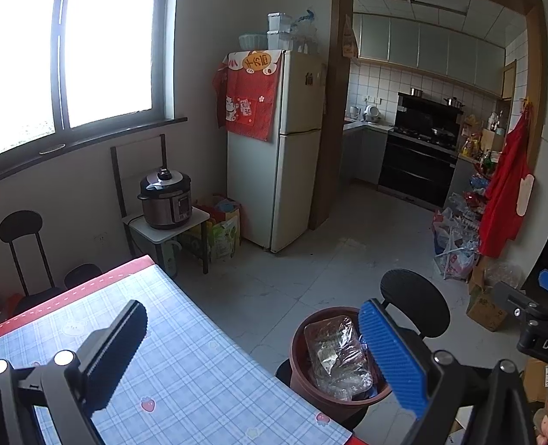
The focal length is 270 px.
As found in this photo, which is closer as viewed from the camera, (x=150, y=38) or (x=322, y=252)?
(x=150, y=38)

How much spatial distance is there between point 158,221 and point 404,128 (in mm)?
3204

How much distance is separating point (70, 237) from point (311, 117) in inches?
64.83

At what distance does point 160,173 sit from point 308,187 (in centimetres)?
110.6

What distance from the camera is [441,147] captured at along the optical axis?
2.545 meters

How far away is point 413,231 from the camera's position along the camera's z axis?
7.982ft

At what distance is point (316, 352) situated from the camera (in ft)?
1.713

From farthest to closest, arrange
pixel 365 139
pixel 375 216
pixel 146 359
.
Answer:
pixel 365 139 > pixel 375 216 > pixel 146 359

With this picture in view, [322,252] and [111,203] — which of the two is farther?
[322,252]

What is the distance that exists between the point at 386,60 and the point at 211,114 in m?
2.462

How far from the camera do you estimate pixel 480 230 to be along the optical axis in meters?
1.625

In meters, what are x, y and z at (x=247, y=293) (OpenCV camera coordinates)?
(-0.158, 0.435, 1.580)

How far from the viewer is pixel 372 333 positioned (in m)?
0.102

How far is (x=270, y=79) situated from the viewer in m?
1.383

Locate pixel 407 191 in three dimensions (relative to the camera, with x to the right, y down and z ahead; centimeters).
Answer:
(168.2, -39.1, 302.6)

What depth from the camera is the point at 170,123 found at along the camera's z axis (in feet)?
4.854

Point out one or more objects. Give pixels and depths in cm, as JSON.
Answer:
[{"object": "bin", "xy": [336, 366], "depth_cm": 49.8}]

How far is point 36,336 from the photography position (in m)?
0.370
